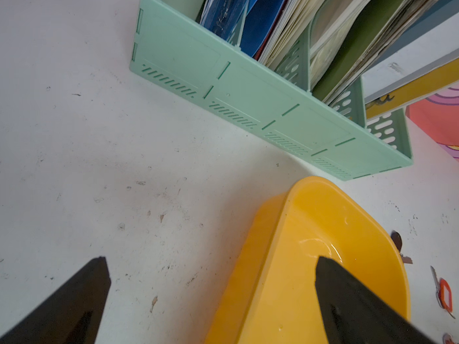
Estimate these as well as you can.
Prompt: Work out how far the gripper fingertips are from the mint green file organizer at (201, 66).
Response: Something like 16.4 cm.

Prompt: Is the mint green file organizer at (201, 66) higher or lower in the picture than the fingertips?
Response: In the picture, the mint green file organizer at (201, 66) appears higher than the fingertips.

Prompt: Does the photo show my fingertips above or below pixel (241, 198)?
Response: In the photo, the fingertips are below pixel (241, 198).

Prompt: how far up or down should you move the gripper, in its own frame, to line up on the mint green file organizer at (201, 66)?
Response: The gripper should go 5.7 cm up.

